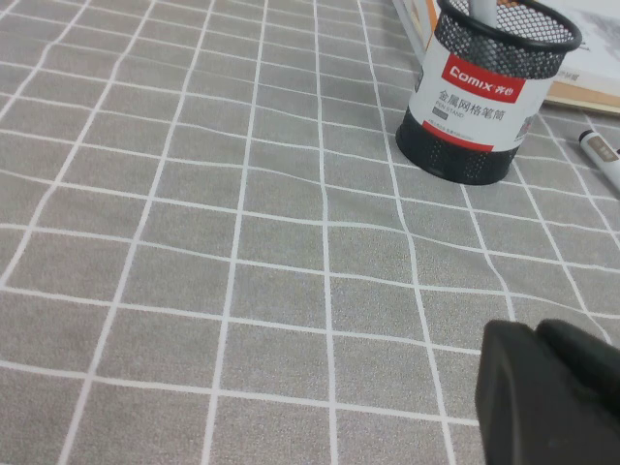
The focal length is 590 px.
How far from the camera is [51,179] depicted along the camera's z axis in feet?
1.044

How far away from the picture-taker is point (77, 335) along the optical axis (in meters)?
0.243

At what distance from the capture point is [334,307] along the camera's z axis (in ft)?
0.894

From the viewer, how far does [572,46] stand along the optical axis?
323mm

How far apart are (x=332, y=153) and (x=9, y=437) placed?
24.3 centimetres

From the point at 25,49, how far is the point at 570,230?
386mm

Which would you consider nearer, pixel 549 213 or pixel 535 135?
pixel 549 213

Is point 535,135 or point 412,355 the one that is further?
point 535,135

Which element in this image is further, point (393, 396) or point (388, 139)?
point (388, 139)

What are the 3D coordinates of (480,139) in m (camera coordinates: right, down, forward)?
(0.101, -0.059, 0.356)

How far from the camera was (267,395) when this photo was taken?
0.232 m

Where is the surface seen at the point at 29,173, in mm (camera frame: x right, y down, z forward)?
(-152, -35, 319)

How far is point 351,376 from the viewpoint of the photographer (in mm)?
244

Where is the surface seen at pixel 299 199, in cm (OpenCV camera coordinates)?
(-0.7, -2.2, 33.4)

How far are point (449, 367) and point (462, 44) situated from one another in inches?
7.13

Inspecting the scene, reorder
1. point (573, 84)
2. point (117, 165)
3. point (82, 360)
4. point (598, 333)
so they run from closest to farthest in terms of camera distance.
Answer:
point (82, 360)
point (598, 333)
point (117, 165)
point (573, 84)

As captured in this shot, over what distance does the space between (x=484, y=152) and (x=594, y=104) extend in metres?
0.184

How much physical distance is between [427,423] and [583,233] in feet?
0.592

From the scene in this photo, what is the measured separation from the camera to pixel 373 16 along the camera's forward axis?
1.867 feet

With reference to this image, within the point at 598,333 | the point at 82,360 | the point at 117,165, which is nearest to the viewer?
the point at 82,360

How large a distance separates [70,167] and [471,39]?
9.11 inches

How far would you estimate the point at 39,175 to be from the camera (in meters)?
0.320

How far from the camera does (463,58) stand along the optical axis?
0.331 meters
